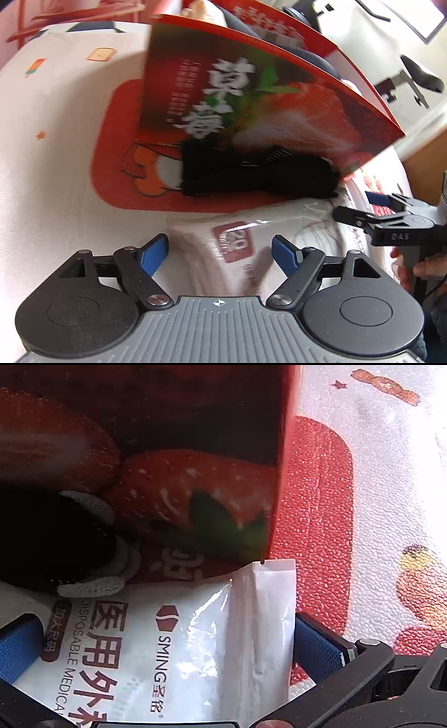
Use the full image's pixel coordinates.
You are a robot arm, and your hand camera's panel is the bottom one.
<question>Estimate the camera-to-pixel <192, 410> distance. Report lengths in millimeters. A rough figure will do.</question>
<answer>about 114 mm</answer>
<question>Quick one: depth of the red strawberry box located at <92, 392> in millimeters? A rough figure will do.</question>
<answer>about 115 mm</answer>
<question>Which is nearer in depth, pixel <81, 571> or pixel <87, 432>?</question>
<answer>pixel <87, 432></answer>
